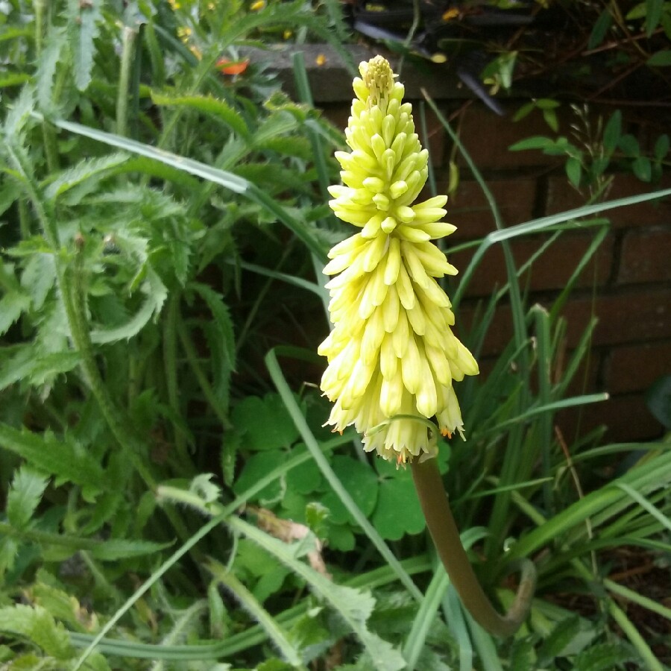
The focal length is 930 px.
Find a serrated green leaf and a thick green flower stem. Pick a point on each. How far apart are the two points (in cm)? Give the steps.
Serrated green leaf: pixel (206, 109), depth ≈ 50.9 cm
Thick green flower stem: pixel (461, 560), depth ≈ 42.0 cm
Difference across the image ≈ 26.0 cm
Depth difference = 50.9 − 42.0 = 8.9 cm
Straight-line distance = √(difference across the image² + depth difference²) = √(26.0² + 8.9²) = 27.5 cm
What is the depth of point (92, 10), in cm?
50.9
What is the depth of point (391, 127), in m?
0.349
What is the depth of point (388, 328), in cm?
38.2
